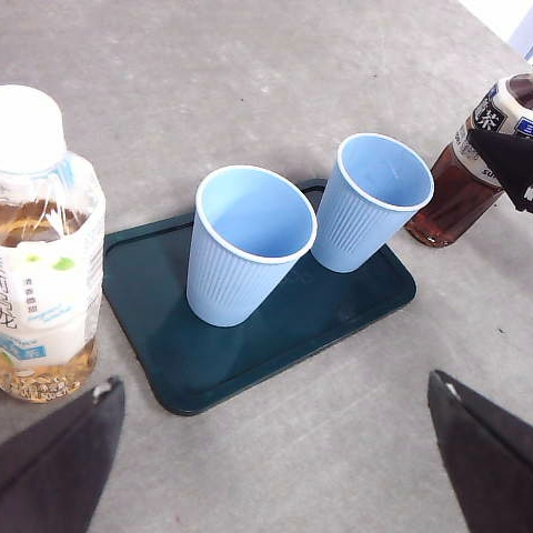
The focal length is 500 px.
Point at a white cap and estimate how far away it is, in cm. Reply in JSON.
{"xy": [17, 121], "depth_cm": 19.2}
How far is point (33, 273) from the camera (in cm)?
22.3
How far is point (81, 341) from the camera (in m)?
0.297
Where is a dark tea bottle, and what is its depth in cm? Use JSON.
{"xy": [522, 106], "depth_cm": 41.6}
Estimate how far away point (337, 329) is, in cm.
43.3
